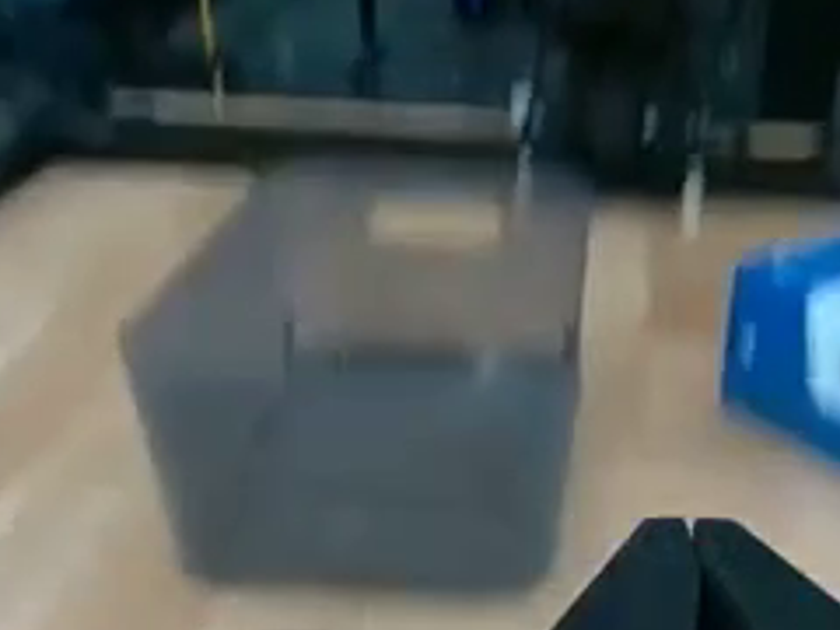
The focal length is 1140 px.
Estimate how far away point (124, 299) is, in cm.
55.8
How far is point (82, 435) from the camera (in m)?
0.442
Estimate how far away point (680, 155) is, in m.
0.745
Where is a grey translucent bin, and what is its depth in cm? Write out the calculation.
Position in the image: (288, 379)
Opposite edges: (126, 364), (574, 382)
Size in pixels = √((574 - 126)² + (382 - 364)²) = 448 px
Actual size ≈ 13.2 cm
Distance = focal length · actual size / size in pixels = 1140 · 13.2 / 448 = 33.6 cm
